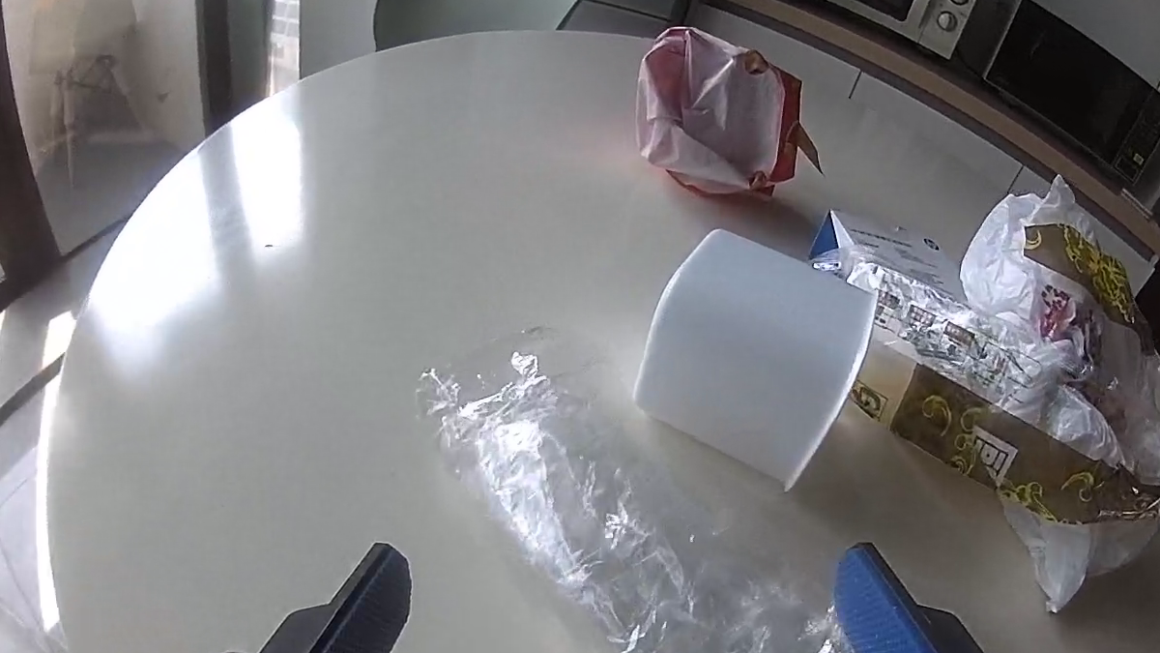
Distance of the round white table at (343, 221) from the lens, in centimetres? 23.8 cm.
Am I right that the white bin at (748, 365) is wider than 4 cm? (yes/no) Yes.
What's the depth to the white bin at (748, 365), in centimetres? 16.8 cm.
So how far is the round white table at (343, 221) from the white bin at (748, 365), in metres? 0.189 m.
